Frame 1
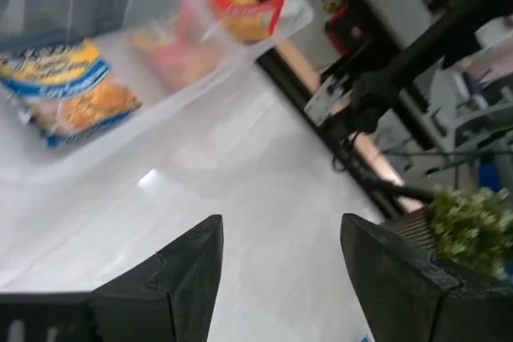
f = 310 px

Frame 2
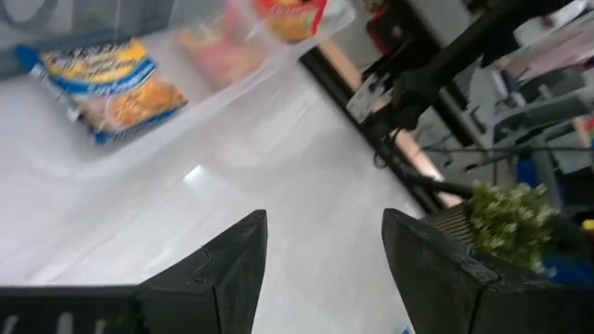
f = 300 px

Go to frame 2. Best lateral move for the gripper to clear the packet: right.
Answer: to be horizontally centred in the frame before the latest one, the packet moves right.
